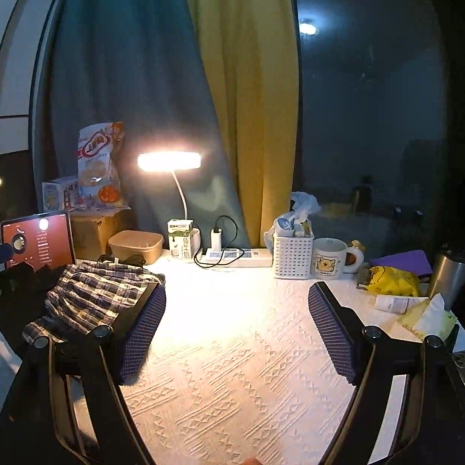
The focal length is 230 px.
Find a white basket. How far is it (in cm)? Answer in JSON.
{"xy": [291, 251], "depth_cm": 54.1}
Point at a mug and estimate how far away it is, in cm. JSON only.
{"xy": [328, 260], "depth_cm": 53.1}
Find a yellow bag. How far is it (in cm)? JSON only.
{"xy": [387, 280], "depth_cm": 41.5}
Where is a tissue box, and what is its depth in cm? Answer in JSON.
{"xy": [61, 192], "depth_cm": 59.7}
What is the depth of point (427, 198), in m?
0.69
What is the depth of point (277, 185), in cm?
57.2
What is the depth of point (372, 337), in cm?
6.7
